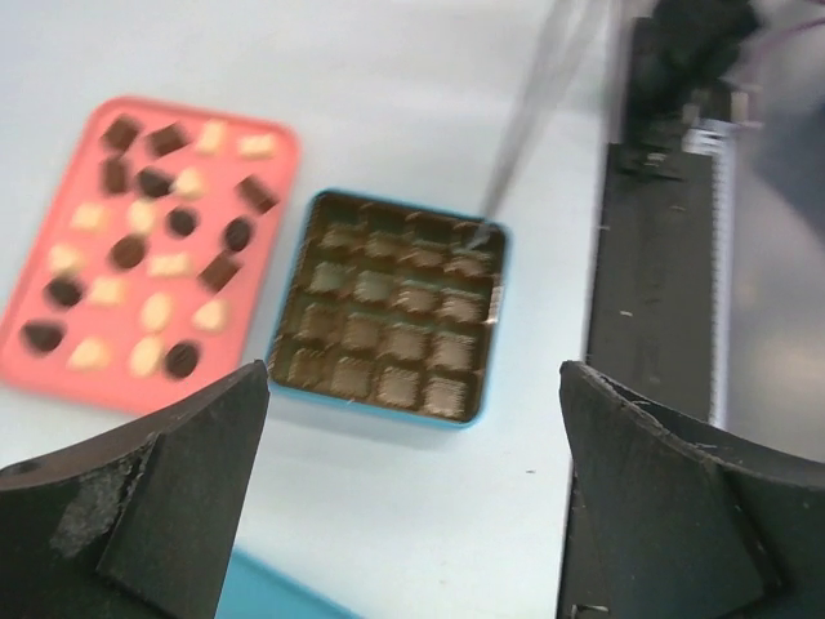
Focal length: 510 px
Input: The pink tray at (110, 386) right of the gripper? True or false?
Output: false
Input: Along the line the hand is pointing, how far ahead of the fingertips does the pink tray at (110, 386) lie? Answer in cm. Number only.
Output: 15.3
